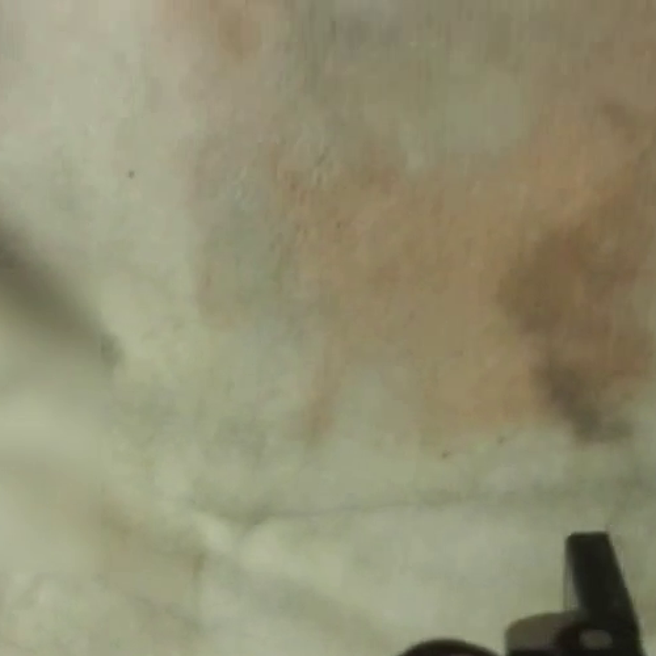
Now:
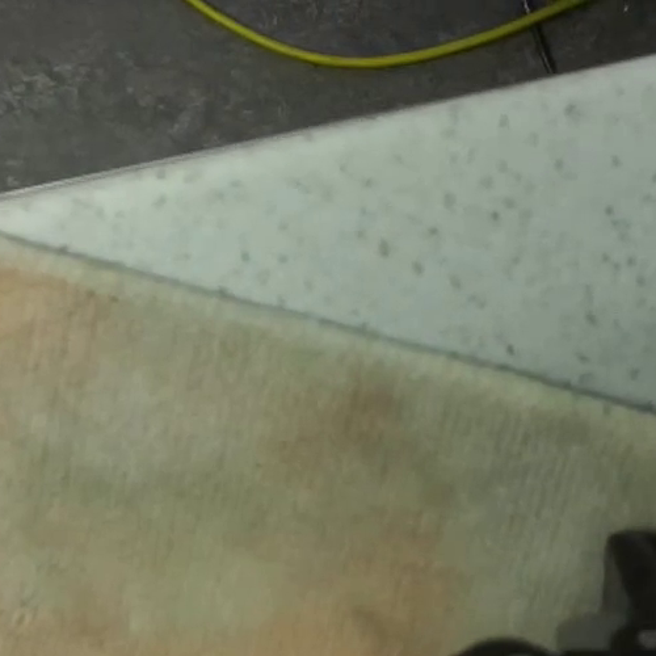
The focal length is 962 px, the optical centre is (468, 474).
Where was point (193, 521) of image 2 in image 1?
[446, 46]
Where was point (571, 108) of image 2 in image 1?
out of view
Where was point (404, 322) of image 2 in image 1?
out of view
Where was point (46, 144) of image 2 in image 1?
out of view
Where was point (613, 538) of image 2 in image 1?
moved
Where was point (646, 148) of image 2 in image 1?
out of view
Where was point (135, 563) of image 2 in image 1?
[403, 101]
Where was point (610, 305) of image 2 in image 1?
out of view
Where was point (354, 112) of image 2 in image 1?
out of view
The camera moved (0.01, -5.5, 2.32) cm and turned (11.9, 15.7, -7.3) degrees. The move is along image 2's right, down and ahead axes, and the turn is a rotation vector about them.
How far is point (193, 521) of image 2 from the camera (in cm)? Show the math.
Match in image 1: (446, 46)
Lens distortion: small
Corrected for the turn = (446, 46) rotated by (-11.9, -15.7, 7.3) degrees = (226, 242)
Disparity in y = 242 - 521 = -279 px
Pixels from centre = 242 - 474 = -232 px
Depth = (focal length * move down - pixels from centre * move ahead) / disparity = (962 * (-5.5) - (-232) * 2.32) / (-279) = (-5291 - (-538.24)) / (-279) = -4752.76 / (-279) = 17.0 cm
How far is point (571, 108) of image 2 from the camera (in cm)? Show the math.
Match in image 1: out of view, so can't triangulate
Depth ~ 15.1 cm
